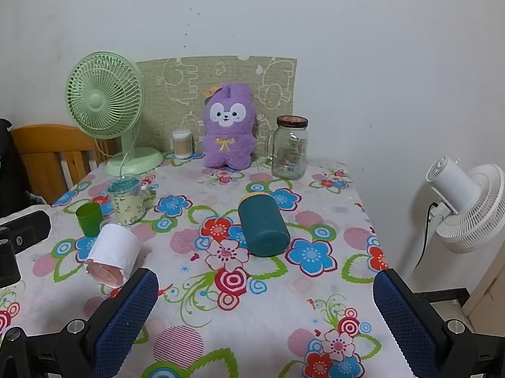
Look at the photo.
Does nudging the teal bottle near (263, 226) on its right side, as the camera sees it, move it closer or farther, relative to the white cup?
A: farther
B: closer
B
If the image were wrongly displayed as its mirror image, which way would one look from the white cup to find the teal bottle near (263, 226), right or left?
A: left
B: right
A
